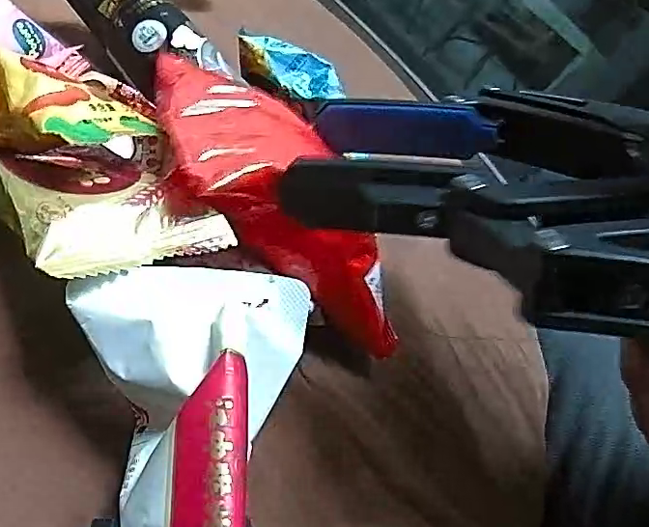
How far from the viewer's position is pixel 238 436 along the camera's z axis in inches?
4.17

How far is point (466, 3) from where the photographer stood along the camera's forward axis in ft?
9.246

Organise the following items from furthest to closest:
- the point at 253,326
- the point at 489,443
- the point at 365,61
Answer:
the point at 365,61 → the point at 489,443 → the point at 253,326

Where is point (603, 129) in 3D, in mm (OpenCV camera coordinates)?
(99, -50, 191)

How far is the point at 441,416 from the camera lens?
252 mm

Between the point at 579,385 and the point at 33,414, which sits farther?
the point at 579,385

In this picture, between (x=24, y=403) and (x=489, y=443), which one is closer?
(x=24, y=403)

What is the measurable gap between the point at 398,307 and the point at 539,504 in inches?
4.69

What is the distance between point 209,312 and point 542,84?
10.396ft

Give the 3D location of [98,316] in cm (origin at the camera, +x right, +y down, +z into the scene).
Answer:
(-4.9, 1.1, 12.5)

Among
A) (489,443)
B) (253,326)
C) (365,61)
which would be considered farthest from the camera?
(365,61)

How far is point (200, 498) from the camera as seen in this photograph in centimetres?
9.5

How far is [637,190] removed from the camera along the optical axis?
6.04 inches

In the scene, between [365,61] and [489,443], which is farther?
[365,61]

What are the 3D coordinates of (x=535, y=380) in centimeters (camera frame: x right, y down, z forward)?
(12.6, 6.2, 33.5)

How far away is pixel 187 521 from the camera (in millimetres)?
93

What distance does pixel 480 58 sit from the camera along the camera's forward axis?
2.910 m

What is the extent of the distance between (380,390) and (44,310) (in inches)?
5.16

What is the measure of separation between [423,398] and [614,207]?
12.8 centimetres

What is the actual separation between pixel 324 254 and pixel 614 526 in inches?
7.95

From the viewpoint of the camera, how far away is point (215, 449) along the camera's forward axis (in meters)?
0.102

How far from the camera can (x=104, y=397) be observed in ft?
0.532

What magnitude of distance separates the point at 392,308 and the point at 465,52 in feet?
9.680
